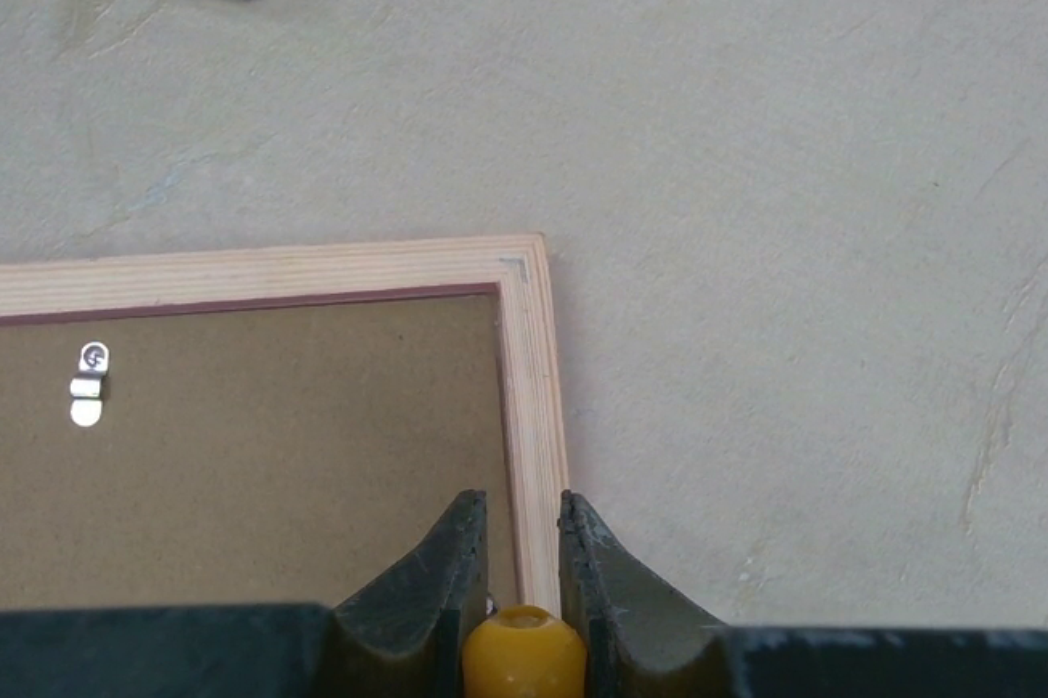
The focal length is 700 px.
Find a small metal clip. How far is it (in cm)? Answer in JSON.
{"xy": [85, 385], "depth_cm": 20.0}
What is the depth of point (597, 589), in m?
0.089
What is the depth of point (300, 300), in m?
0.209
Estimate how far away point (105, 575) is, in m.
0.192
